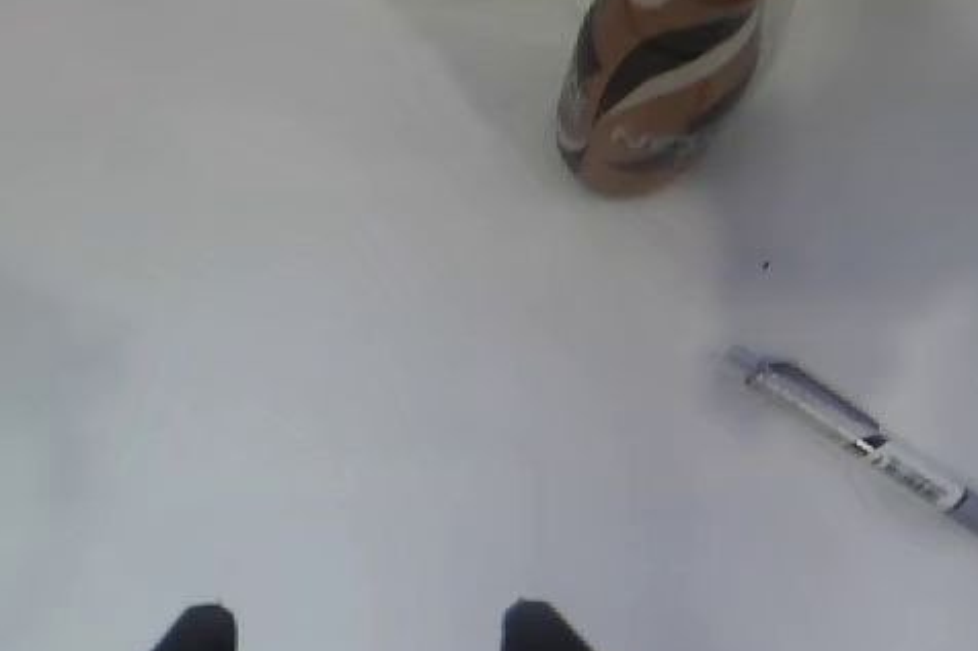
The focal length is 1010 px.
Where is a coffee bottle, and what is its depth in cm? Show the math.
Location: (666, 52)
Opposite edges: (580, 37), (747, 88)
Apparent size = √((747 − 580)² + (88 − 37)²) = 175 px
True size ≈ 5.4 cm
Depth = focal length × true size ÷ apparent size = 1010 × 5.4 ÷ 175 = 31.2 cm
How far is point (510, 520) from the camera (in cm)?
38.5
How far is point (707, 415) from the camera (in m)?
0.383
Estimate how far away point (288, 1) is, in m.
0.420
